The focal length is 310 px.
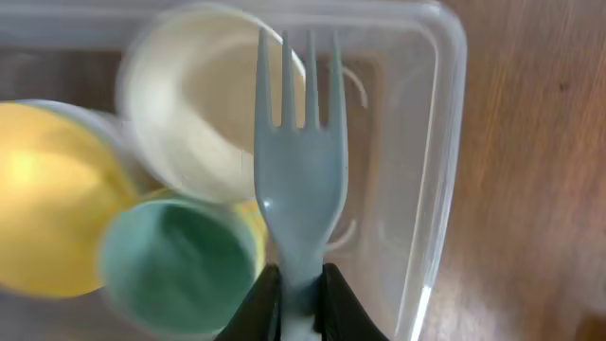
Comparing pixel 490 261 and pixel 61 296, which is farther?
pixel 490 261

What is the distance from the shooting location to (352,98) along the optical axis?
0.223 metres

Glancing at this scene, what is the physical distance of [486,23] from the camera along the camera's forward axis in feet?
0.673

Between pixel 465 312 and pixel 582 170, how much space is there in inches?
5.82

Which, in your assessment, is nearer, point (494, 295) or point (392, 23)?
point (392, 23)

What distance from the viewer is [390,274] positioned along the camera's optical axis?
0.861 ft

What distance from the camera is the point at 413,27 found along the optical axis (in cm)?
20.8

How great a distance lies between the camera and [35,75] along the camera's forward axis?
0.747 ft

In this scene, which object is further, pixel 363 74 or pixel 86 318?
pixel 86 318

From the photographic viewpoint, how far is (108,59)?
0.729ft

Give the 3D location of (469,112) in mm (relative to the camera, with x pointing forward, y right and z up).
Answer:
(222, 120, 43)

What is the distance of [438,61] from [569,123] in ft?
0.354

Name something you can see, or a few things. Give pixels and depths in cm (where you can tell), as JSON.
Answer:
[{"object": "round yellow bowl", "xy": [47, 198], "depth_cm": 22.1}, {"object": "green-lined cup", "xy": [170, 275], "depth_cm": 17.0}, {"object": "cream cup", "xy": [204, 113]}, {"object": "pale blue plastic fork", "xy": [298, 180], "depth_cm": 8.7}]

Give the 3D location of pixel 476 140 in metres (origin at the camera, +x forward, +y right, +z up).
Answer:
(0.227, 0.128, 0.023)

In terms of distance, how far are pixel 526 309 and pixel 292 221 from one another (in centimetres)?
28.8

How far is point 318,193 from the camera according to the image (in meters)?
0.087

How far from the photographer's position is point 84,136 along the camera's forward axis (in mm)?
175

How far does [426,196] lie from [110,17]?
26.7 cm
